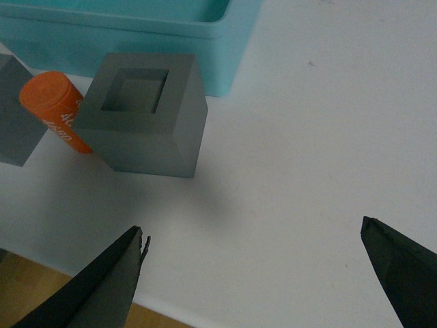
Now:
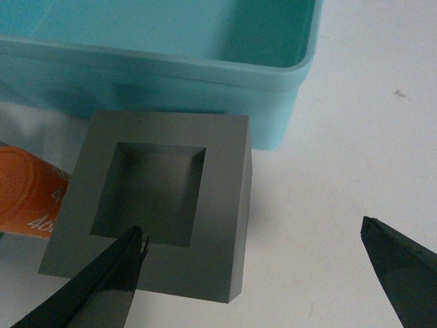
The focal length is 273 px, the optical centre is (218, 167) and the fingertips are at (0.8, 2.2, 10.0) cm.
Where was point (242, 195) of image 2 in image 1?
[187, 97]
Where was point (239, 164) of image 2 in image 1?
[186, 79]
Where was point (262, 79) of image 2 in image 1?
[199, 29]
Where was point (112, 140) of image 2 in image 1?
[115, 67]
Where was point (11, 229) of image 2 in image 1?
[50, 119]
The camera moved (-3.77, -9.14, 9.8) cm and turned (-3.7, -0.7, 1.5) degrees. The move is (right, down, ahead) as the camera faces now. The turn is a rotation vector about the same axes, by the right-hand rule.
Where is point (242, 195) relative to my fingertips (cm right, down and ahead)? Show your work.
In image 1: (187, 97)
Lens distortion: small
Corrected for the turn = (187, 97) rotated by (3.7, 0.7, -1.5) degrees = (188, 79)
Shift in y = 79 - 195 = -116 px
Pixels from centre = 79 - 167 = -88 px
Depth = (focal length × move down - pixels from centre × move ahead) / shift = (273 × (-9.14) - (-88) × 9.8) / (-116) = (-2495.22 - (-862.4)) / (-116) = -1632.82 / (-116) = 14.1 cm
Right of the camera = (x - centre x) × depth / focal length = (242 - 218) × 14.1 / 273 = 1.2 cm
Down from the camera = (y - centre y) × depth / focal length = (195 - 167) × 14.1 / 273 = 1.4 cm
Offset = (right, down, depth) - fingertips = (1.2, 1.4, 14.1) - (0.8, 2.2, 10.0) = (0.4, -0.8, 4.1) cm
Between the fingers? no
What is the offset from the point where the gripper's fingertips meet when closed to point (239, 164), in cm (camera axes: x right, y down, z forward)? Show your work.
In image 1: (186, 79)
Lens distortion: small
Corrected for the turn = (186, 79) rotated by (3.7, 0.7, -1.5) degrees = (186, 60)
Shift in y = 60 - 164 = -104 px
Pixels from centre = 60 - 167 = -107 px
Depth = (focal length × move down - pixels from centre × move ahead) / shift = (273 × (-9.14) - (-107) × 9.8) / (-104) = (-2495.22 - (-1048.6)) / (-104) = -1446.62 / (-104) = 13.9 cm
Right of the camera = (x - centre x) × depth / focal length = (239 - 218) × 13.9 / 273 = 1.1 cm
Down from the camera = (y - centre y) × depth / focal length = (164 - 167) × 13.9 / 273 = -0.2 cm
Offset = (right, down, depth) - fingertips = (1.1, -0.2, 13.9) - (0.8, 2.2, 10.0) = (0.3, -2.4, 3.9) cm
Between the fingers? no
